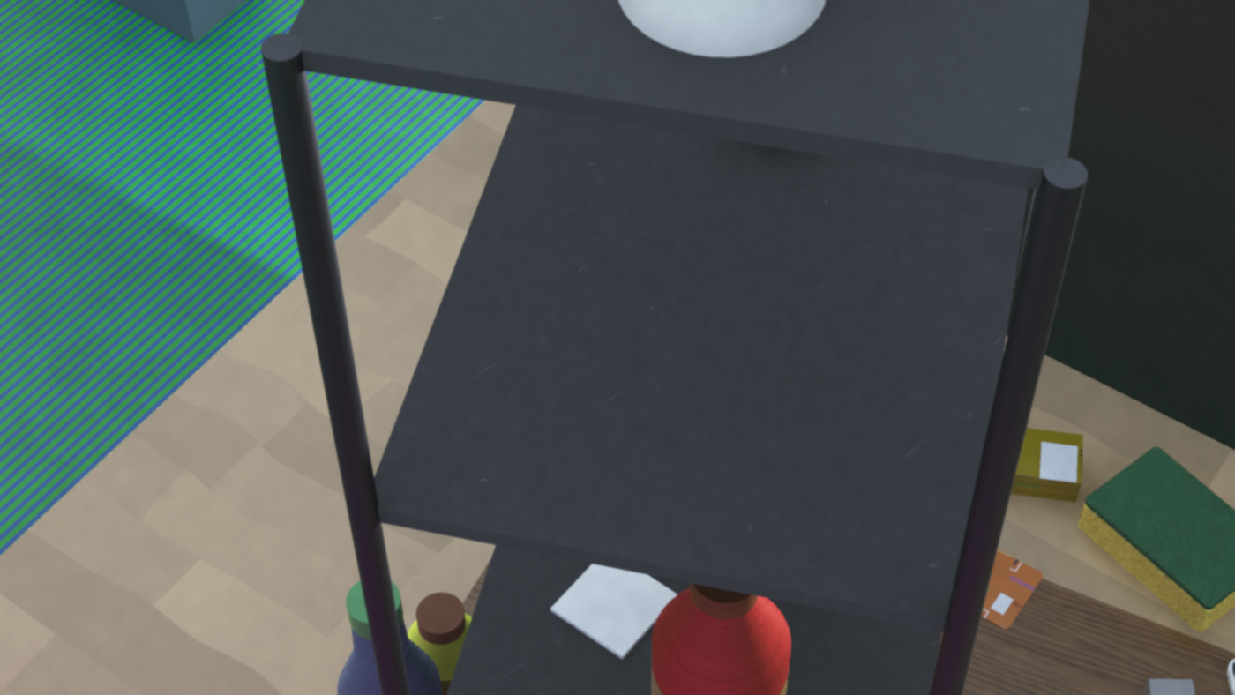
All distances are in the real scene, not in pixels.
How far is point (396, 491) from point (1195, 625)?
2.398 feet

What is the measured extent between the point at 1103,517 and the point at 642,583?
437 millimetres

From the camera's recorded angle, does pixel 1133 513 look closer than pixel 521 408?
No

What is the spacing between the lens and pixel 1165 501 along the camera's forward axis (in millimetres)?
1418

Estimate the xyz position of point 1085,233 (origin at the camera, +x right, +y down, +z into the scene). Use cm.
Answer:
(36.8, -9.0, 163.8)

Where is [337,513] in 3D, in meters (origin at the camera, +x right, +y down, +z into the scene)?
(-0.196, 0.116, 1.458)

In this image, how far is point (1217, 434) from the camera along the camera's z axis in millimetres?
1699

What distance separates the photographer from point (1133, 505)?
1416 millimetres

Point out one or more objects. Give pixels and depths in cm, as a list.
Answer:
- tile [613,606]: 110.1 cm

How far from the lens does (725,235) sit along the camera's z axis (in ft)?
3.07

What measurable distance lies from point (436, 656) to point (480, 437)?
45.6 cm

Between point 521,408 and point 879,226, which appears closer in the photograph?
point 521,408

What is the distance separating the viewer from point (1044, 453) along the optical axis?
145.6 cm

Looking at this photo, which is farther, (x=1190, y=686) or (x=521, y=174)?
(x=1190, y=686)

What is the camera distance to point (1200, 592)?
137.2 centimetres

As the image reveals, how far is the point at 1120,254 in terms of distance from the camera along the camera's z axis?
163.0 cm

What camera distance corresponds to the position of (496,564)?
1122mm

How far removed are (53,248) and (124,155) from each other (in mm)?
167
